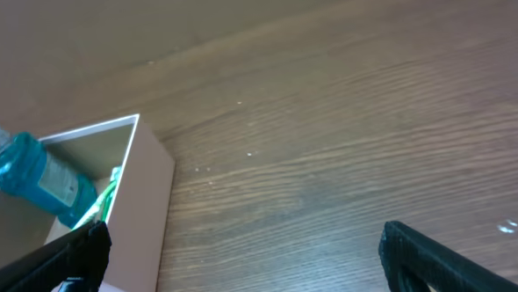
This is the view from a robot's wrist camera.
### Relative to the TCP, is the bottle at (31,174) off to the right?
1. Yes
2. No
2.

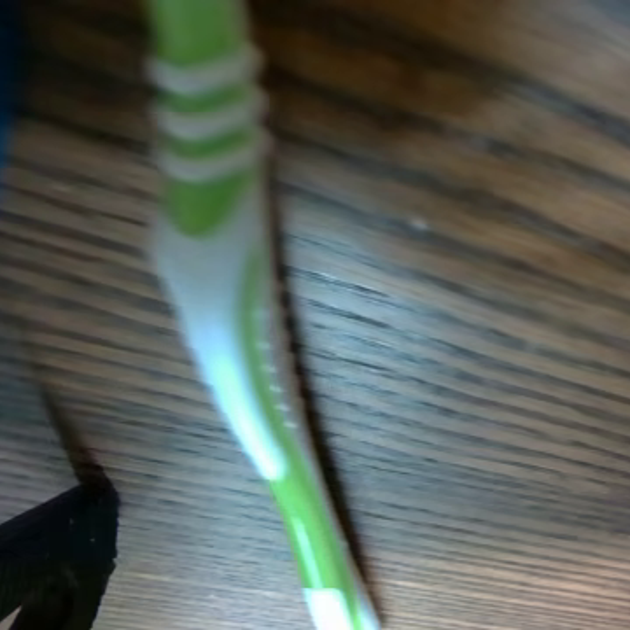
### Relative to the TCP, is the green toothbrush at (212,237) off to the right?
1. Yes
2. No
2.

